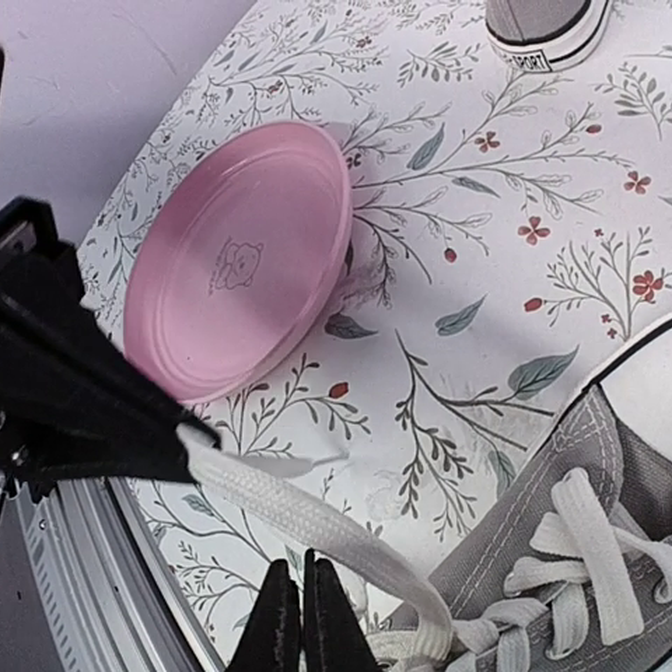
Measured against the round pink plate located at <240, 262>, does the shoe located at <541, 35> sit left or right in the frame?
Right.

If the shoe is the reference, is the round pink plate located at <240, 262> closer to the camera or farther away?
Farther.

Picture-wise, does getting the round pink plate located at <240, 262> to the shoe require moving it down or up?
Up.

